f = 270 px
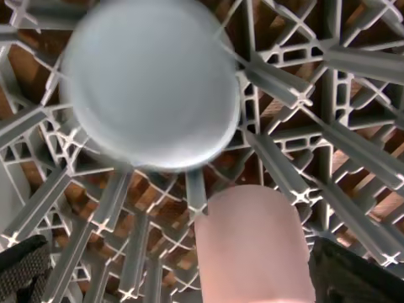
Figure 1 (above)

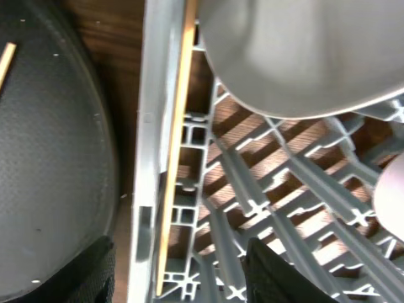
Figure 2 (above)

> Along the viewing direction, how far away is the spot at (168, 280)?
Roughly 9.4 inches from the viewpoint.
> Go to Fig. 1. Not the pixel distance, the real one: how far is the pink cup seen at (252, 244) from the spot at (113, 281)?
Best guess: 7.6 inches.
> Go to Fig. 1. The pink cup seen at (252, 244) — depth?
It's about 6.4 inches away.
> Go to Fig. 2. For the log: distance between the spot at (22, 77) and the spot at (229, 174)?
Roughly 6.4 inches in a straight line.
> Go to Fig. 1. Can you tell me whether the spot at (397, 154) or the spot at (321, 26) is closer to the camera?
It looks like the spot at (321, 26) is nearer.
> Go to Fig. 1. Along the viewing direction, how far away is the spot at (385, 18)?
Close to 7.4 inches.
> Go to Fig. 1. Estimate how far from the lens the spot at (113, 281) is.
About 11.1 inches from the camera.
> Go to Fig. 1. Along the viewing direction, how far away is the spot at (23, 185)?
Looks like 8.7 inches.
